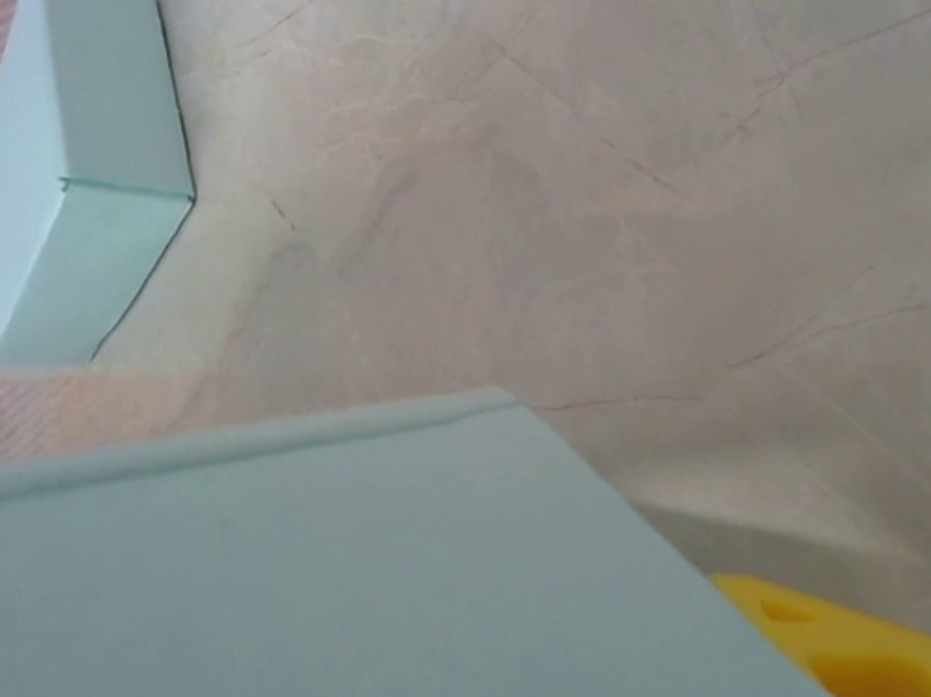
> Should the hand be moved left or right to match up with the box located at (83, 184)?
Left.
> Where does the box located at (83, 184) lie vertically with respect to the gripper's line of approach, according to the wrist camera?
Up by 0.4 inches.
